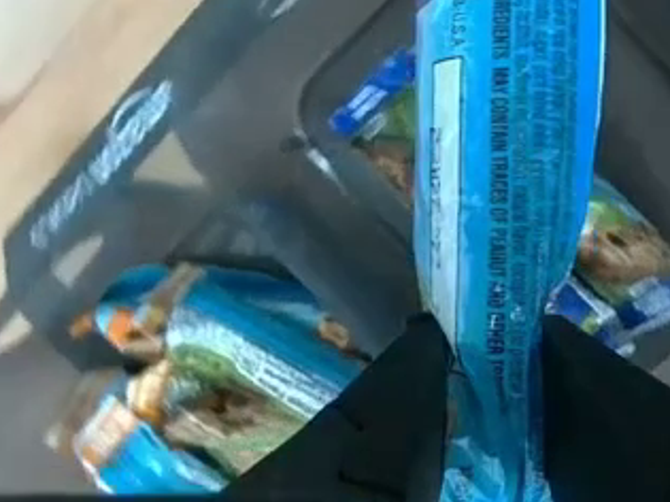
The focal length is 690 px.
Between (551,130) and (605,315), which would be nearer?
(551,130)

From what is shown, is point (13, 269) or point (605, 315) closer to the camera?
point (605, 315)

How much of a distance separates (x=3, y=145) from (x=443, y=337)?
273 mm

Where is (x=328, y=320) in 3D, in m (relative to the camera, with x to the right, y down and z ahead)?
(-0.001, 0.025, 0.254)

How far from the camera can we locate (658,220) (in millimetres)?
247

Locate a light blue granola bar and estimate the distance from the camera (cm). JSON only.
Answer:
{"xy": [500, 132], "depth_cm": 9.1}

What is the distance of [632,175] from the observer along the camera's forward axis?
0.811ft

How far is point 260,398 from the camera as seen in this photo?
253mm

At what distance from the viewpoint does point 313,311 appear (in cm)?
25.5

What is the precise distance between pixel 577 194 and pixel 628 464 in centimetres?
3.9

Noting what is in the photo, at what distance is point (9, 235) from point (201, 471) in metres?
0.13

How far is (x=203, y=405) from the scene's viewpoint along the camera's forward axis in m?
0.27

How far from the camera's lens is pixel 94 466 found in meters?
0.27

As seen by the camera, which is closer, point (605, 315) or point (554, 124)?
point (554, 124)

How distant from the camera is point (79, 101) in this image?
0.30 meters

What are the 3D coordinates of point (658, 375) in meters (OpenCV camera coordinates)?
(0.127, 0.049, 0.259)

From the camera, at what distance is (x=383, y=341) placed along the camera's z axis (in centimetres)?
25.1

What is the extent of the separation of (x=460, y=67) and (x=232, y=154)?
0.654 feet
